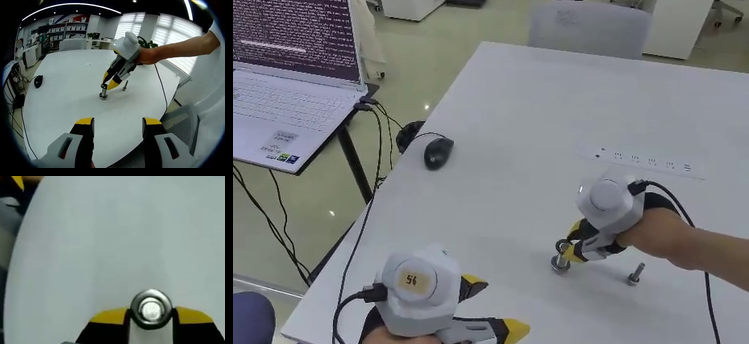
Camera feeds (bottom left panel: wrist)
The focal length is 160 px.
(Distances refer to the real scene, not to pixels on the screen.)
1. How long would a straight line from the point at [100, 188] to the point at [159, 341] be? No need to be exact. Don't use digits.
Twenty-seven centimetres.
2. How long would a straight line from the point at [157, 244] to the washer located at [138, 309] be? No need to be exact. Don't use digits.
Eleven centimetres.
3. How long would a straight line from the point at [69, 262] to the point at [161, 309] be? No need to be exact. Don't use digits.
Fifteen centimetres.
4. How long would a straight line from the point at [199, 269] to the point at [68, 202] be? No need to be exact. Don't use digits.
Twenty-five centimetres.
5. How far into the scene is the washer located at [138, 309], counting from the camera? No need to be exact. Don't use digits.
Thirteen centimetres.
